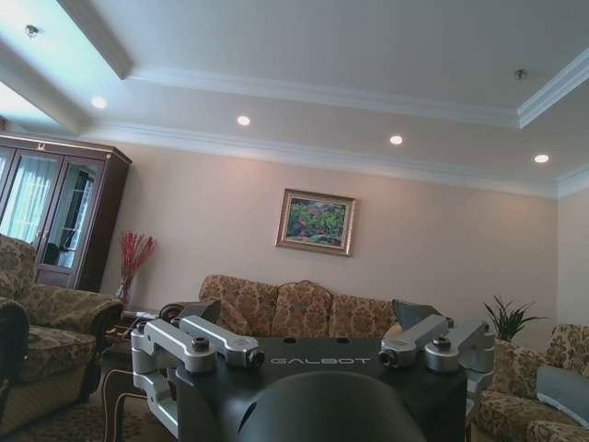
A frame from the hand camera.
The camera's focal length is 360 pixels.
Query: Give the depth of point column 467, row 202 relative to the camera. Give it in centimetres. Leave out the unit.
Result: 379.9
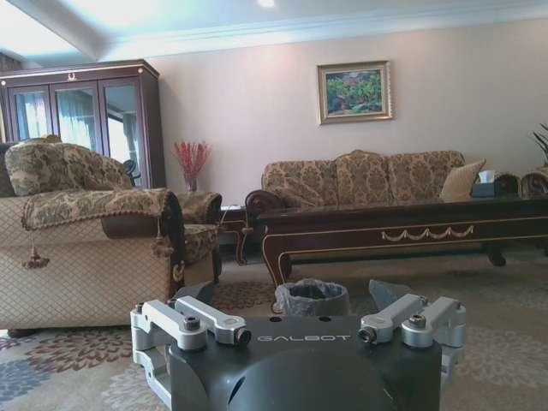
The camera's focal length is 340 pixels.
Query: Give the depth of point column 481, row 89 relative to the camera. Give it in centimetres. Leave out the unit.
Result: 351.7
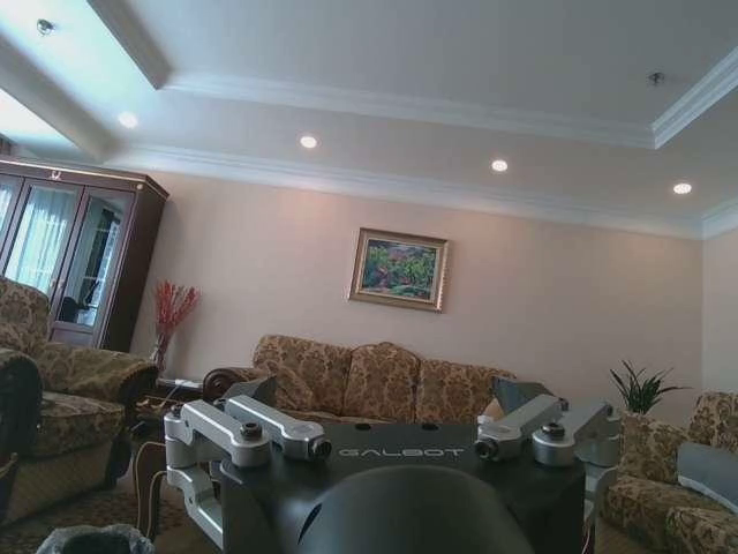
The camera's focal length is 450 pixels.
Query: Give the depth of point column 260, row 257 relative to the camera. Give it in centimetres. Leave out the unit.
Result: 383.9
